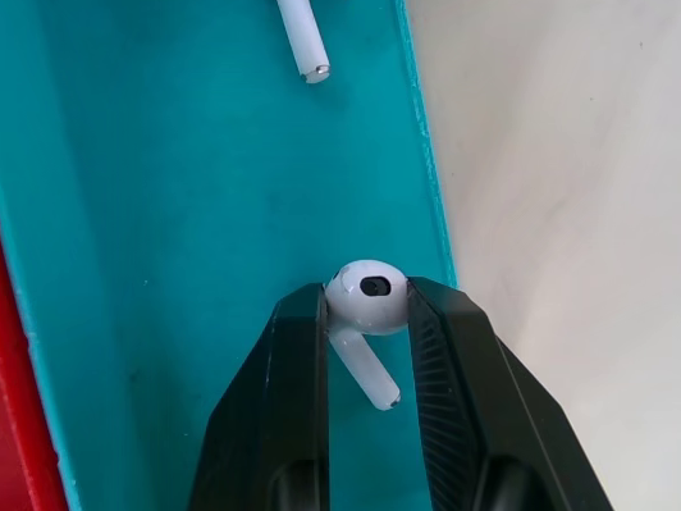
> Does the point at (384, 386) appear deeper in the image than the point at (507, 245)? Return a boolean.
false
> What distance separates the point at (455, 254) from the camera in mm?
approximately 127 mm
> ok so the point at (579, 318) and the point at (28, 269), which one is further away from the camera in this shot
the point at (579, 318)
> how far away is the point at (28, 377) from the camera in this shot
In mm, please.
approximately 81 mm
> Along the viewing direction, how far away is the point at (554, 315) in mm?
approximately 133 mm
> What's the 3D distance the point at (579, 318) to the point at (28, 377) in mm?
approximately 126 mm
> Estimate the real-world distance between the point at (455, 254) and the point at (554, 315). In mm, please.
approximately 33 mm
